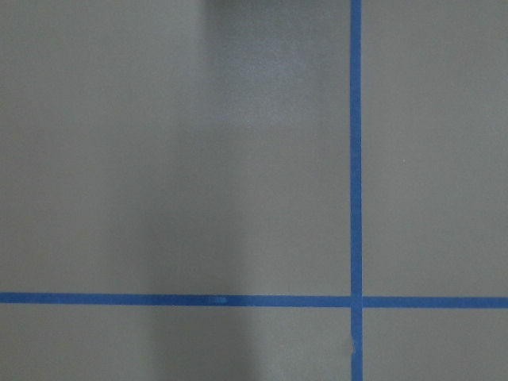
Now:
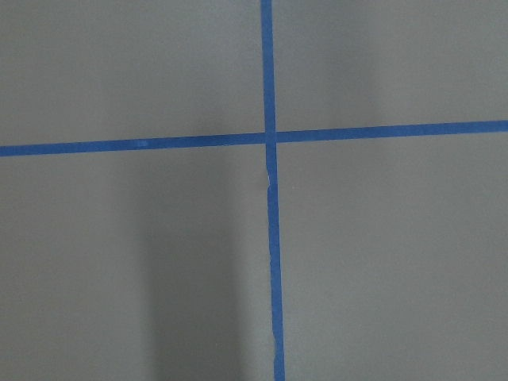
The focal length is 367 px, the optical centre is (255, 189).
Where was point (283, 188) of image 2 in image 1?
[368, 356]
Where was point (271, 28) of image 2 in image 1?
[361, 190]
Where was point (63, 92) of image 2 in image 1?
[139, 240]
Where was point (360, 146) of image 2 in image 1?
[449, 316]
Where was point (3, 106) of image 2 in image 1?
[72, 251]
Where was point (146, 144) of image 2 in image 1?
[224, 300]
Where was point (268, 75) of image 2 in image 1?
[356, 236]
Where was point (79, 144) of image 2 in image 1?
[152, 297]
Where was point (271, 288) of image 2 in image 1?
out of view
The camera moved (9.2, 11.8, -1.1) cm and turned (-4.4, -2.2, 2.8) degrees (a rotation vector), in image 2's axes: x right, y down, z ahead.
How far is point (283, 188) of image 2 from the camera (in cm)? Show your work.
In image 1: (368, 356)
Lens distortion: small
Corrected for the turn = (368, 356) rotated by (4.4, 2.2, -2.8) degrees = (387, 319)
Shift in y = 319 - 188 = 131 px
Pixels from centre = 319 - 189 = 130 px
Depth = (focal length × move down - pixels from centre × move ahead) / shift = (367 × 11.8 - 130 × (-1.1)) / 131 = (4330.6 - (-143)) / 131 = 4473.6 / 131 = 34.1 cm
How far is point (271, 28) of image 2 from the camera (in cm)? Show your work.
In image 1: (361, 190)
Lens distortion: small
Corrected for the turn = (361, 190) rotated by (4.4, 2.2, -2.8) degrees = (376, 156)
Shift in y = 156 - 28 = 128 px
Pixels from centre = 156 - 189 = -33 px
Depth = (focal length × move down - pixels from centre × move ahead) / shift = (367 × 11.8 - (-33) × (-1.1)) / 128 = (4330.6 - 36.3) / 128 = 4294.3 / 128 = 33.5 cm
